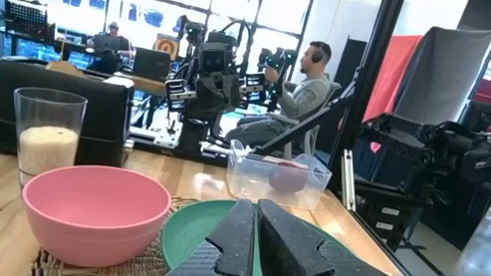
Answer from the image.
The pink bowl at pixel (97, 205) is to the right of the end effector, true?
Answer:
nope
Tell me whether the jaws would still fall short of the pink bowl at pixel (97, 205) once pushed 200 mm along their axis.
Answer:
yep
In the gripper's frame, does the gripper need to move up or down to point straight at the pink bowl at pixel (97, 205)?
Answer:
down
